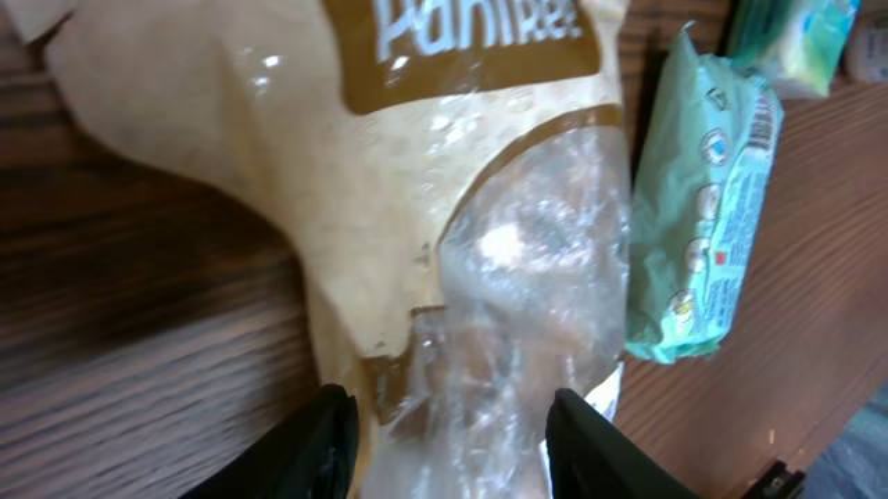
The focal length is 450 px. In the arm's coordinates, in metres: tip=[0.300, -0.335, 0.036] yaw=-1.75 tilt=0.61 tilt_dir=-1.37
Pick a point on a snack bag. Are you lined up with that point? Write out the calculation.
Snack bag: pixel (711, 144)
Spot straight below the gripper: (421, 392)
Offset right in the picture: about 0.121 m
Offset up in the picture: about 0.055 m
Picture right, in the arm's axes = (cos(yaw), sin(yaw)) = (cos(-1.75), sin(-1.75)) = (-0.178, -0.984)
Picture up, in the arm's axes = (-sin(yaw), cos(yaw)) = (0.984, -0.178)
Move = offset right * picture right + offset up * picture up = 0.121 * (-0.178, -0.984) + 0.055 * (0.984, -0.178) = (0.033, -0.129) m
Target = tip + move = (0.300, -0.335) + (0.033, -0.129) = (0.333, -0.464) m
Length of the move = sqrt(0.033^2 + (-0.129)^2) = 0.133 m
Lined up (within 0.02 m)? 0.133 >= 0.02, so no
